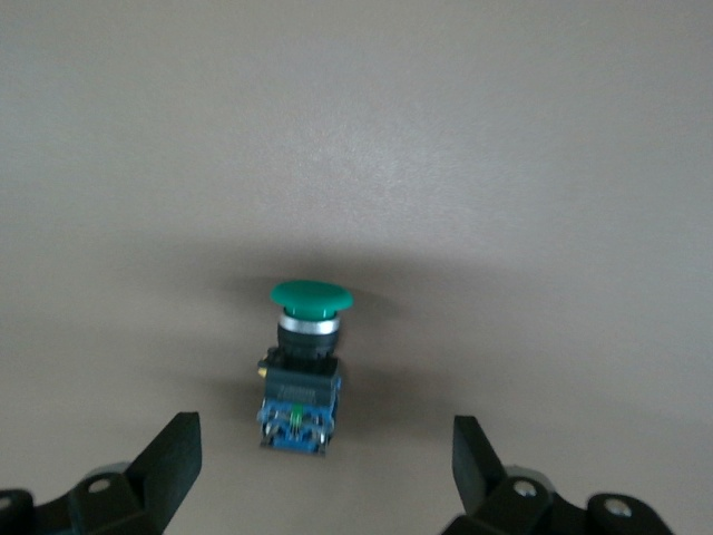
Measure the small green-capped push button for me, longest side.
At its longest, the small green-capped push button measures roughly 0.04 m.

